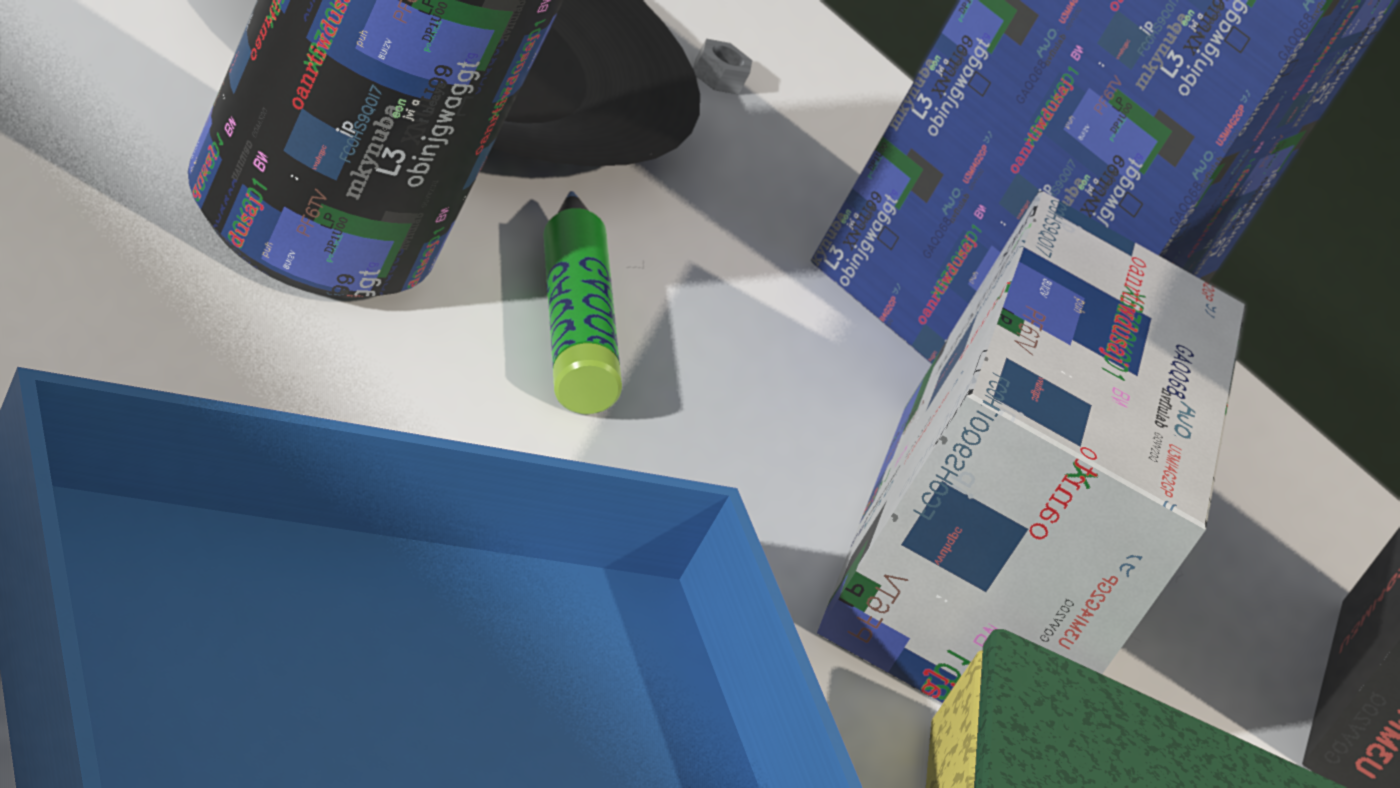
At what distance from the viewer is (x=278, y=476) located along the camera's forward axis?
0.610 metres

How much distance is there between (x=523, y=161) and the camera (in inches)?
31.16

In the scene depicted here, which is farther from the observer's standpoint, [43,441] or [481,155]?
[481,155]

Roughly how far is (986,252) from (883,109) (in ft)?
0.479

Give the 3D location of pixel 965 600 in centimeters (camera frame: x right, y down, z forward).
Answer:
(6.2, 4.8, 66.3)

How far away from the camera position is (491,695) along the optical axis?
23.79 inches

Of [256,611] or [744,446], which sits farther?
[744,446]

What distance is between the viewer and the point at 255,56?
2.203 feet

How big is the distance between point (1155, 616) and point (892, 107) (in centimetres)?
23.6

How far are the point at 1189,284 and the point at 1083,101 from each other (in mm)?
60

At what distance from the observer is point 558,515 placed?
0.641 m

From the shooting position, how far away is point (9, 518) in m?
0.562

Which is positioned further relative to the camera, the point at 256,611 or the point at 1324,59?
the point at 1324,59

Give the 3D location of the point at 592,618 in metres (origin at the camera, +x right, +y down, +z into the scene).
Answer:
(-0.024, 0.051, 0.640)

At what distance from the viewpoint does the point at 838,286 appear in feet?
2.675

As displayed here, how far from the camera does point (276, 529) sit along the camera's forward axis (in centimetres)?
61.5

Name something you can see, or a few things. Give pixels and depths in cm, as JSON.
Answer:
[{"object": "box", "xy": [1044, 459], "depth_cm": 64.1}]

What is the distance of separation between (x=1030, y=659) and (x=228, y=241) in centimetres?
21.7
